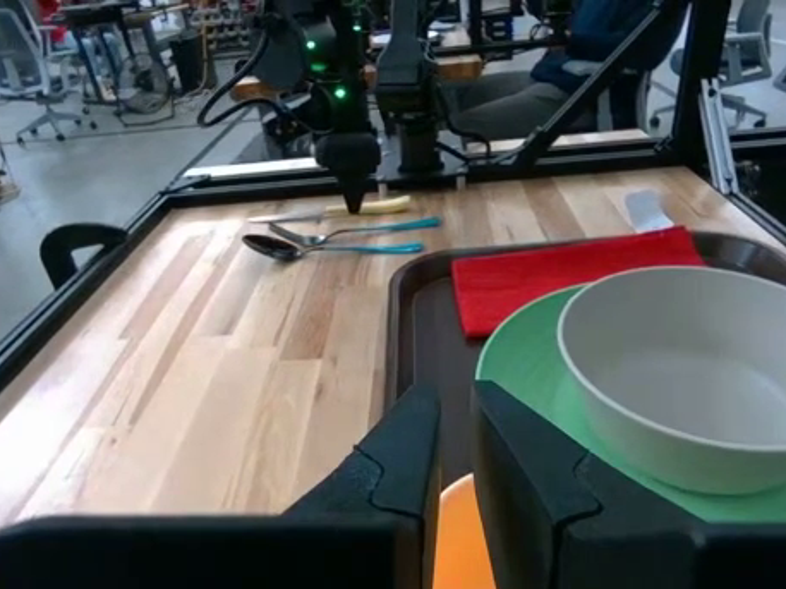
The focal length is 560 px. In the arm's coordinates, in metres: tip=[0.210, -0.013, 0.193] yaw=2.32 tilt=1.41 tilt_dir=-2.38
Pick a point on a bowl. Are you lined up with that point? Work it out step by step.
Bowl: at (737, 380)
Where the gripper would land if lowered vertically: below the image
Error right in the image ≈ 0.197 m
Error up in the image ≈ 0.219 m
Image right, in the arm's axes = (cos(yaw), sin(yaw)) = (cos(2.32), sin(2.32)) = (-0.681, 0.732)
Image up, in the arm's axes = (-sin(yaw), cos(yaw)) = (-0.732, -0.681)
Move = error right · image right + error up · image up = 0.197 · (-0.681, 0.732) + 0.219 · (-0.732, -0.681) = (-0.294, -0.005) m
Target = tip + move = (0.210, -0.013) + (-0.294, -0.005) = (-0.084, -0.018) m
Length of the move = √((-0.294)² + (-0.005)²) = 0.294 m
Lined up (within 0.02 m)? 0.294 ≥ 0.02, so no
